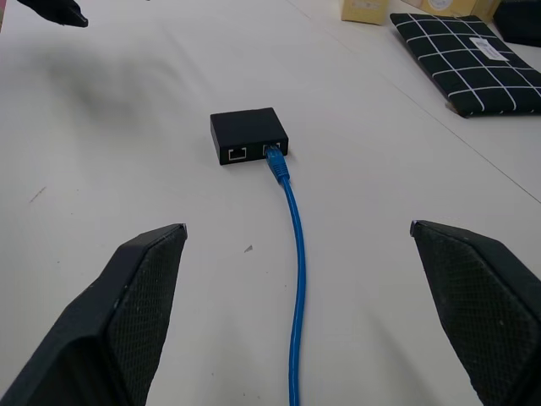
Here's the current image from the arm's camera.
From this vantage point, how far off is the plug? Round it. 26 cm
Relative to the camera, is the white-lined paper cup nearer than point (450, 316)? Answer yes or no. This image doesn't seem to have a white-lined paper cup in it.
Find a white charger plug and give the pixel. This photo doesn't show any white charger plug.
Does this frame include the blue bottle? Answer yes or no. No
